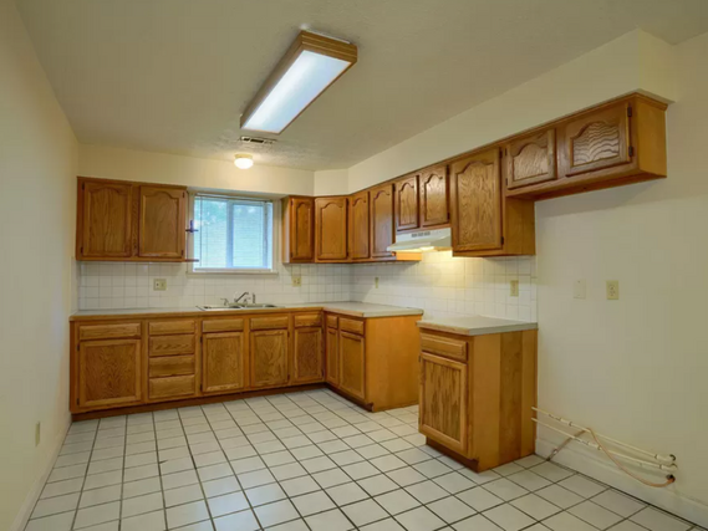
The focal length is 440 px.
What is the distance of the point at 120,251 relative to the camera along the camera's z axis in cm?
404

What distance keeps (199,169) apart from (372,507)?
348 cm

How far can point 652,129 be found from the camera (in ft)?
7.23

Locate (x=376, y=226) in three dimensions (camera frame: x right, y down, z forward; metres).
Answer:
(0.22, -0.38, 4.33)

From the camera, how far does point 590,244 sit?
8.62ft

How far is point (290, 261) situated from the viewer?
481 cm

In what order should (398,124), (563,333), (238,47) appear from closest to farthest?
(238,47)
(563,333)
(398,124)

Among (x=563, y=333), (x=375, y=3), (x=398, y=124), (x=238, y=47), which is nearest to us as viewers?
(x=375, y=3)

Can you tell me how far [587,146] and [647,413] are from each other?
1482 mm

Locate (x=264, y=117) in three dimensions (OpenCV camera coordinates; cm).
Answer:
(-63, -103, 305)

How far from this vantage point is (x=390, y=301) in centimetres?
462

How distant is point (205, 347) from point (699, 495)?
3690 mm

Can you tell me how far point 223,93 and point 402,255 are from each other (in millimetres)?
2047

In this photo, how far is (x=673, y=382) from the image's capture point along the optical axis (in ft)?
7.30

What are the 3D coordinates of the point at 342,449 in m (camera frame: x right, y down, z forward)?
(-0.08, 1.28, 3.02)

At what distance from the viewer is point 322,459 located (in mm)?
2862

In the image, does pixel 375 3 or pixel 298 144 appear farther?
pixel 298 144

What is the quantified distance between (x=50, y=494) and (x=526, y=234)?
3.25 meters

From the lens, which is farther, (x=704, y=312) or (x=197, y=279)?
(x=197, y=279)

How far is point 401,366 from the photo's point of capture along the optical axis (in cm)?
395

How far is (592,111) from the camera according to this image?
2.32 m

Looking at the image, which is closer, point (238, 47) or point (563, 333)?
point (238, 47)

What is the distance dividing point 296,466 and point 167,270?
8.59ft
